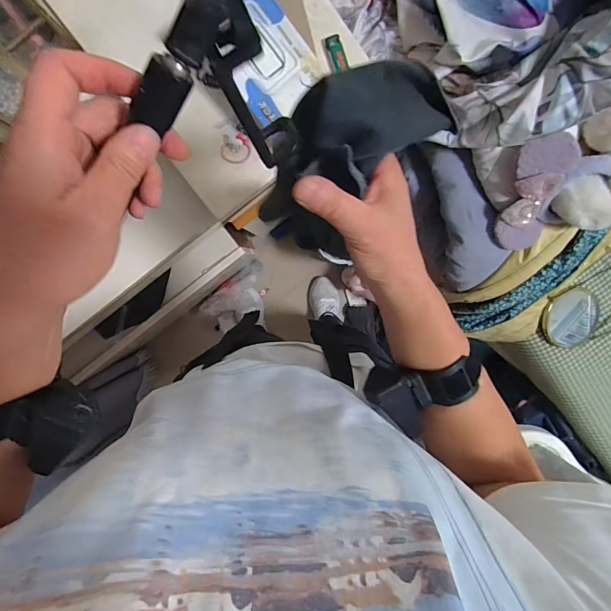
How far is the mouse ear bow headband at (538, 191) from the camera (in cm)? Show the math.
Edge pixels: (565, 131), (502, 247)
Real size ≈ 23.5 cm
Size in the image = √((565 - 502)² + (247 - 131)²) = 132 px
Focal length ≈ 380 px
Depth = focal length × real size / size in the image = 380 × 23.5 / 132 = 67.7 cm
